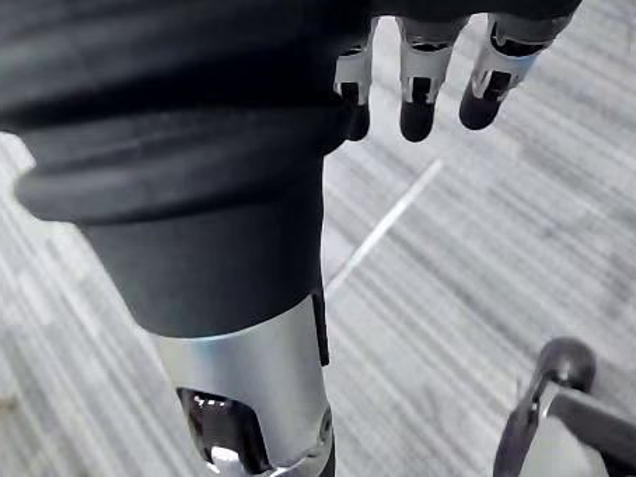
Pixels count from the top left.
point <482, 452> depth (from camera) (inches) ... 18.7
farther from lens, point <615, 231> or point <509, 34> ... point <615, 231>
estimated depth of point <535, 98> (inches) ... 21.1
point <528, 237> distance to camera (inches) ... 19.9
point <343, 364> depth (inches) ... 22.2
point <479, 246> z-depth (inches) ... 20.8
